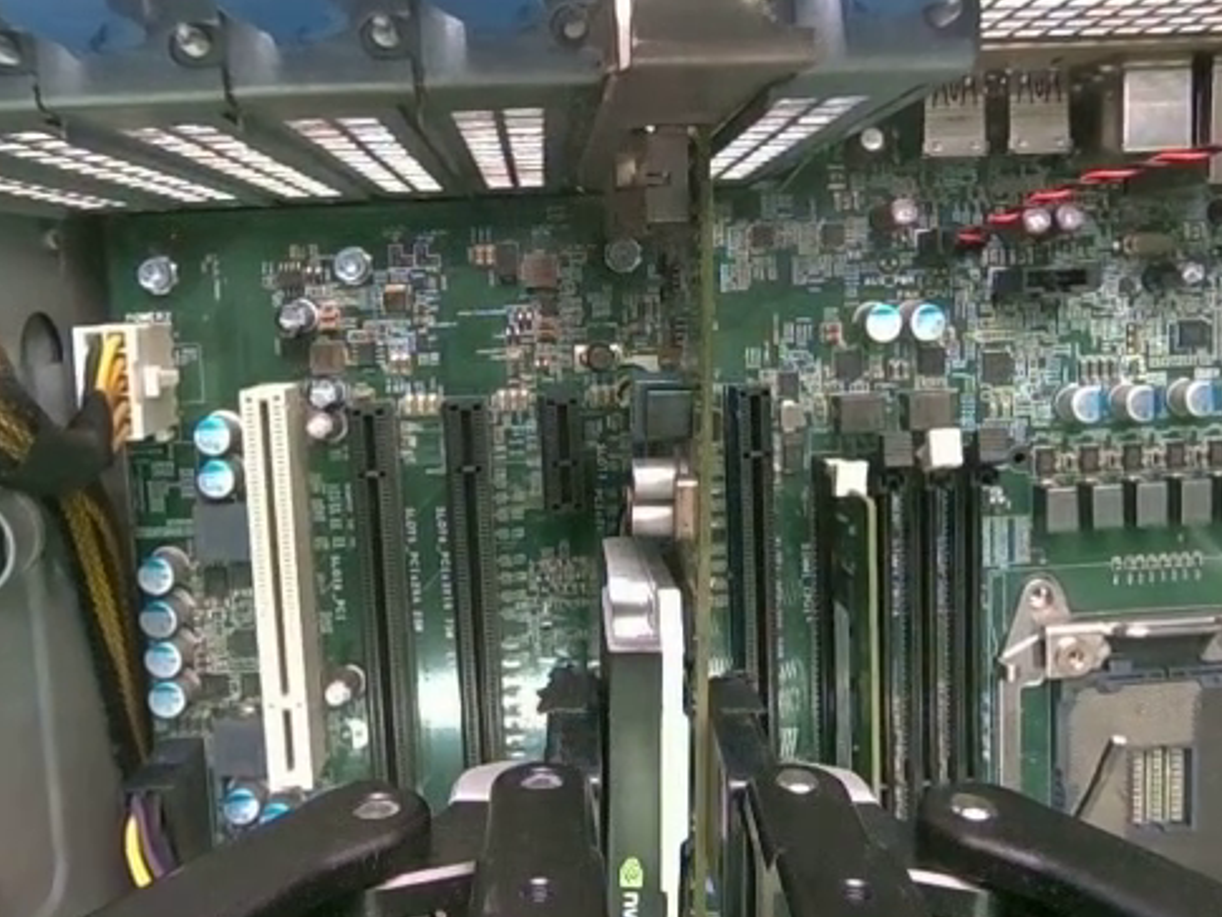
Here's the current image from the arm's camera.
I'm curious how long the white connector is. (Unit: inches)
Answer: 3 inches
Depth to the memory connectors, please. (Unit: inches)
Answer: 9 inches
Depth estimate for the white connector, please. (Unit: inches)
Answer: 8 inches
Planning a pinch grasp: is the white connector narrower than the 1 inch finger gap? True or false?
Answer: true
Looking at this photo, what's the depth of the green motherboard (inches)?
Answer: 9 inches
